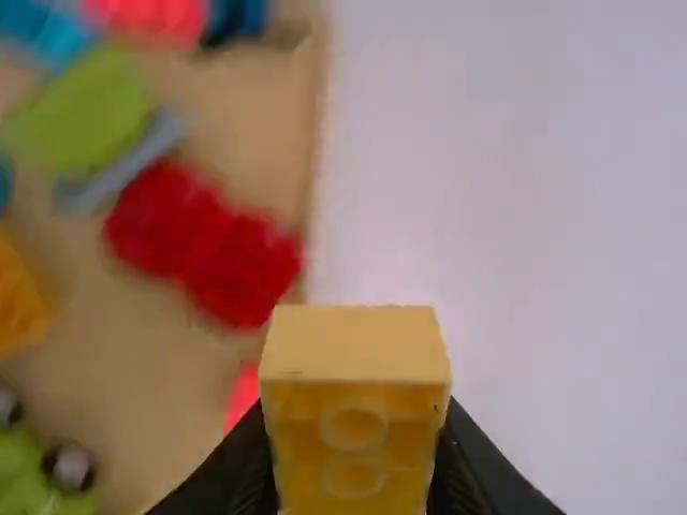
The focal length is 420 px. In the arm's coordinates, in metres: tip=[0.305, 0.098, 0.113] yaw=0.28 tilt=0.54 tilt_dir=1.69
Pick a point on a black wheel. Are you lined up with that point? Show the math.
Black wheel: at (68, 464)
Where the gripper would land: (354, 413)
Offset right in the picture ~ -0.139 m
Offset up in the picture ~ -0.063 m
Picture right, in the arm's axes = (cos(yaw), sin(yaw)) = (cos(0.28), sin(0.28)) = (0.961, 0.276)
Picture up, in the arm's axes = (-sin(yaw), cos(yaw)) = (-0.276, 0.961)
Move = offset right * picture right + offset up * picture up = -0.139 * (0.961, 0.276) + (-0.063) * (-0.276, 0.961) = (-0.116, -0.099) m
New position = tip + move = (0.305, 0.098) + (-0.116, -0.099) = (0.189, -0.001) m
Distance to move = sqrt((-0.116)**2 + (-0.099)**2) = 0.153 m
Lined up (within 0.02 m)? 0.153 >= 0.02, so no
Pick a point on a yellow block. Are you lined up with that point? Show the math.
Yellow block: at (27, 315)
Where the gripper would land: (354, 413)
Offset right in the picture ~ -0.148 m
Offset up in the picture ~ 0.017 m
Picture right, in the arm's axes = (cos(yaw), sin(yaw)) = (cos(0.28), sin(0.28)) = (0.961, 0.276)
Picture up, in the arm's axes = (-sin(yaw), cos(yaw)) = (-0.276, 0.961)
Move = offset right * picture right + offset up * picture up = -0.148 * (0.961, 0.276) + 0.017 * (-0.276, 0.961) = (-0.147, -0.025) m
New position = tip + move = (0.305, 0.098) + (-0.147, -0.025) = (0.158, 0.073) m
Distance to move = sqrt((-0.147)**2 + (-0.025)**2) = 0.149 m
Lined up (within 0.02 m)? 0.149 >= 0.02, so no
